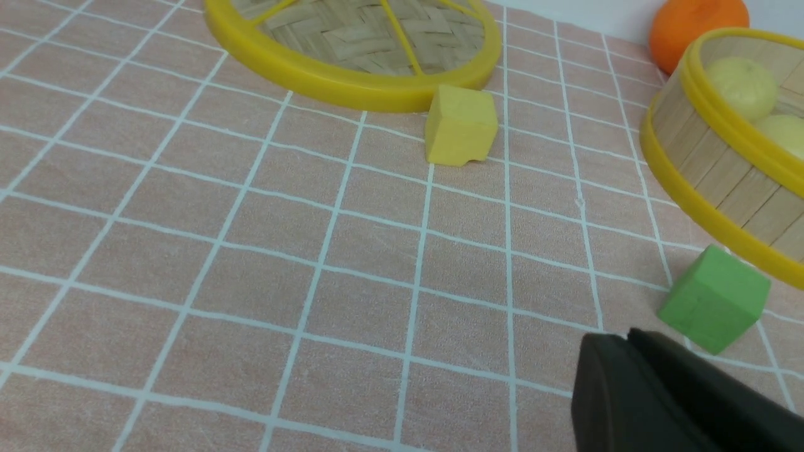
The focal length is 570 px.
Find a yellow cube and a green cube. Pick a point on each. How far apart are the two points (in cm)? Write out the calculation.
Yellow cube: pixel (460, 132), depth ≈ 33.0 cm
Green cube: pixel (713, 304), depth ≈ 28.1 cm
Offset in the image plane ≈ 15.2 cm
Depth offset = 33.0 - 28.1 = 4.9 cm
Distance = √(offset in the image plane² + depth offset²) = √(15.2² + 4.9²) = 16.0 cm
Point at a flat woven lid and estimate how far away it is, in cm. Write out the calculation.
Pixel: (377, 31)
Edges: (233, 56), (499, 56)
Size in the image = 499 - 233 = 266 px
Actual size ≈ 18.8 cm
Distance from the camera = focal length × actual size / size in the image = 570 × 18.8 / 266 = 40.3 cm
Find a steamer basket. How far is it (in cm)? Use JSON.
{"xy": [710, 207], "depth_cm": 35.8}
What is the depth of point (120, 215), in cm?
26.0
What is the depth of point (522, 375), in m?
0.26
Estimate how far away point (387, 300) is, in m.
0.27
